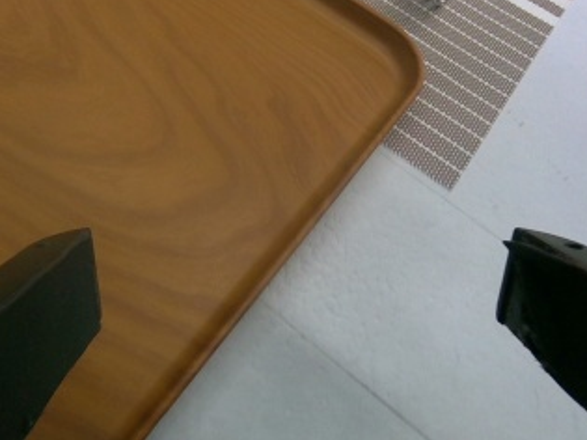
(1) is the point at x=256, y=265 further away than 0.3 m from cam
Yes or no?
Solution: No.
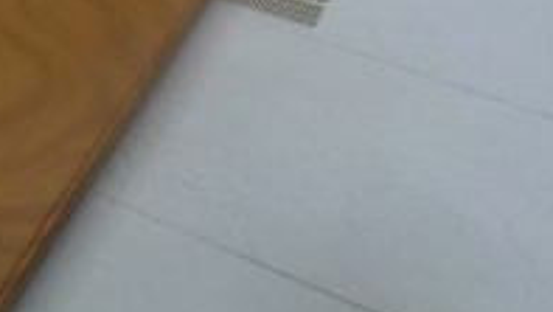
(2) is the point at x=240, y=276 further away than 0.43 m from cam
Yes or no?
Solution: No.
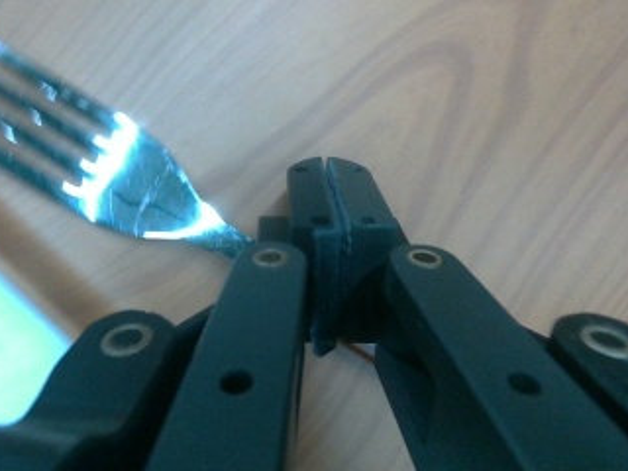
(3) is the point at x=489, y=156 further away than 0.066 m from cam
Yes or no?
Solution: Yes.
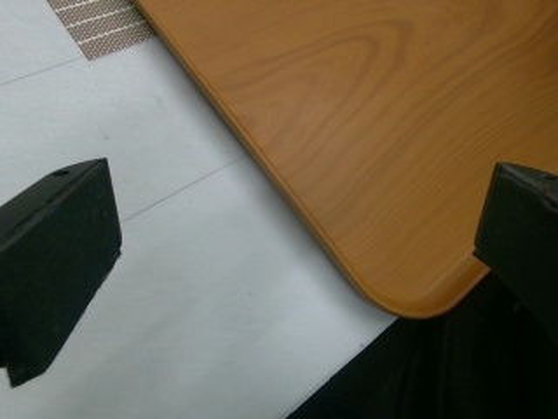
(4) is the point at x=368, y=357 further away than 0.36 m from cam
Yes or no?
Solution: No.
